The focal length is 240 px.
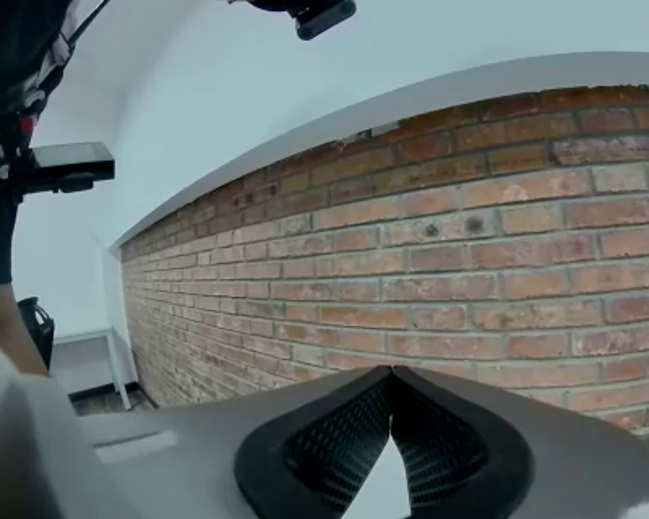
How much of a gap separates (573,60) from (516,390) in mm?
561

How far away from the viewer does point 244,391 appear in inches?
33.71

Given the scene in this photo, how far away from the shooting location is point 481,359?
37.1 centimetres

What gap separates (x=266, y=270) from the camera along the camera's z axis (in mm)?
725

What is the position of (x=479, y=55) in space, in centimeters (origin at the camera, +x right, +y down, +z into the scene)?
(19.6, -29.4, 23.4)

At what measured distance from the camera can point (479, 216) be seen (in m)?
0.368

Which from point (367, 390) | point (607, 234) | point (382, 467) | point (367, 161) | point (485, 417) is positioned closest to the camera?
point (485, 417)

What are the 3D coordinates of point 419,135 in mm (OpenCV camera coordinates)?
(179, -254, 432)

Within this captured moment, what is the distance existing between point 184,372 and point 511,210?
1.554m

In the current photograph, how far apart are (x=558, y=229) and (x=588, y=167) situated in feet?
0.414

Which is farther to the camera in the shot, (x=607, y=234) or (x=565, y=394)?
(x=565, y=394)

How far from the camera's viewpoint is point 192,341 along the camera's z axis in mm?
1102

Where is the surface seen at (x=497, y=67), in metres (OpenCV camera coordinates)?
(0.220, -0.277, 0.228)

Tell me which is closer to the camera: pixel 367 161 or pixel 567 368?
pixel 567 368

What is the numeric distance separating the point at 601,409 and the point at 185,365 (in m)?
1.573

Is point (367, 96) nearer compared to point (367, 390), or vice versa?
point (367, 390)

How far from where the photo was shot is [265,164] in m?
0.643

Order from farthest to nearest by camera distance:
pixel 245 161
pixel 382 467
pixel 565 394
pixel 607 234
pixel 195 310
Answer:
pixel 195 310 → pixel 245 161 → pixel 382 467 → pixel 565 394 → pixel 607 234

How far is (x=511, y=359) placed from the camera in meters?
0.334

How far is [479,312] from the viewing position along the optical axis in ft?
1.223

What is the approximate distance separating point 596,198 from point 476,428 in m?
0.459

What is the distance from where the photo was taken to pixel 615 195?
20.9 centimetres

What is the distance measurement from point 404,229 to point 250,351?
639 millimetres
